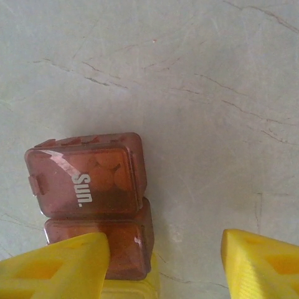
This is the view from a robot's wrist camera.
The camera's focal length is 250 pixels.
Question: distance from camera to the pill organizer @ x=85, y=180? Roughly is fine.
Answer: Approx. 0.09 meters

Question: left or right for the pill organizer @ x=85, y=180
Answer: Left

